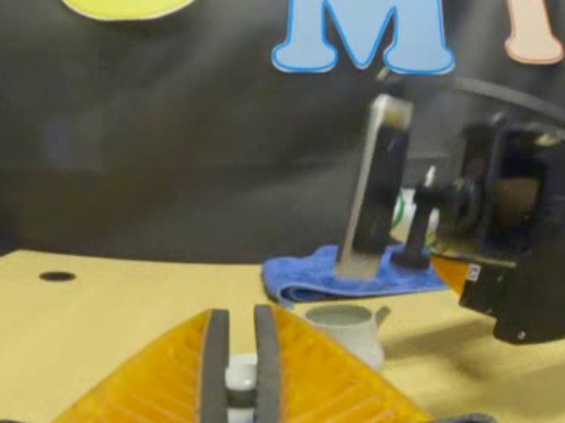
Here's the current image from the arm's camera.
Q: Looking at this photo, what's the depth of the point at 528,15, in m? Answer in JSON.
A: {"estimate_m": 0.821}
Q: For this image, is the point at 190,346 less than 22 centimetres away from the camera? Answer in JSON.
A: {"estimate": true}
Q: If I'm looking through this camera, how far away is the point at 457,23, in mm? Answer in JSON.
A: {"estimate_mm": 804}
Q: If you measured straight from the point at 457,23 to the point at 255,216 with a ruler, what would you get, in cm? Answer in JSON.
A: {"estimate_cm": 57.5}
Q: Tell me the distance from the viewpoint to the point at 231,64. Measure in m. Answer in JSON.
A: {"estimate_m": 0.751}
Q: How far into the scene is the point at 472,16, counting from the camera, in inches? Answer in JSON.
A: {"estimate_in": 31.7}
